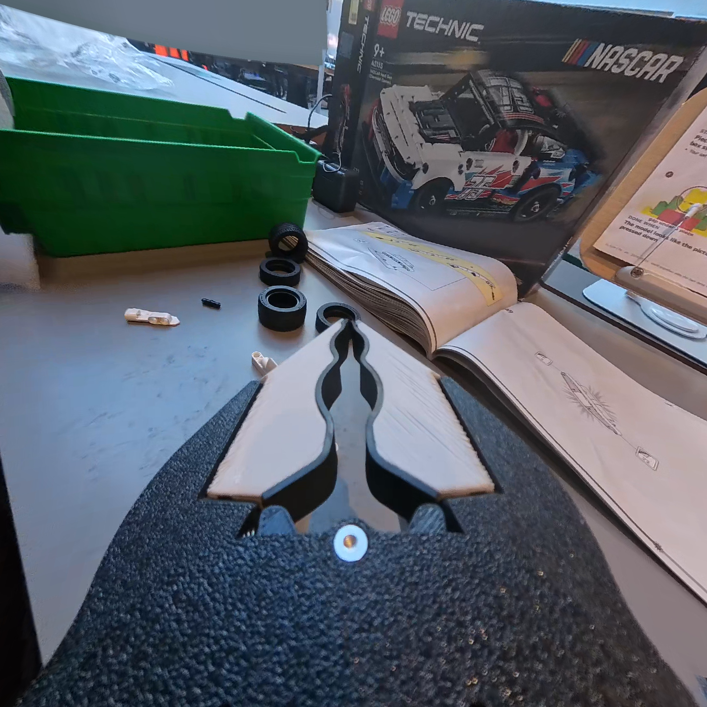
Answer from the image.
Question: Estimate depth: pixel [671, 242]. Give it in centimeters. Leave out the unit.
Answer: 35.1

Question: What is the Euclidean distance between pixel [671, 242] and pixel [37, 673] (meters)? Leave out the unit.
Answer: 0.607

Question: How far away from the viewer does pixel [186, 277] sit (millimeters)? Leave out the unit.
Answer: 298

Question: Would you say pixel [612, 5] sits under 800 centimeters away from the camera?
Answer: yes

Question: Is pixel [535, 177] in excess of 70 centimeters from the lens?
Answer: no

